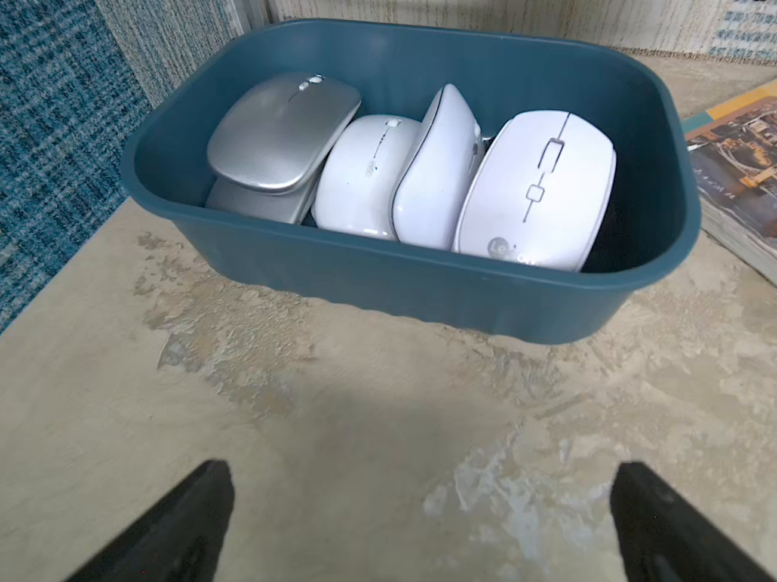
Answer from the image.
From the tips of the fingers, how far forward along the approach axis is the white mouse @ (543,184), in cm? Roughly is fine.
10

Tell me if the storage box @ (511,73) is further right than the fingers.
Yes

Tell me the up/down offset of the white mouse @ (543,184) relative to the end effector's line of sight in the wrist image. Measure in cm. Roughly is fine.
3 up

In which lateral direction, left or right, does the white mouse @ (543,184) sit relative to the gripper?
right

Compute the up-down displacement of the storage box @ (511,73) from the gripper's pointing axis in the gripper's frame. Measure in cm. Roughly is fine.
7 up

Along the gripper's pointing direction, would the storage box @ (511,73) lie beyond a 41 centimeters advance?
No

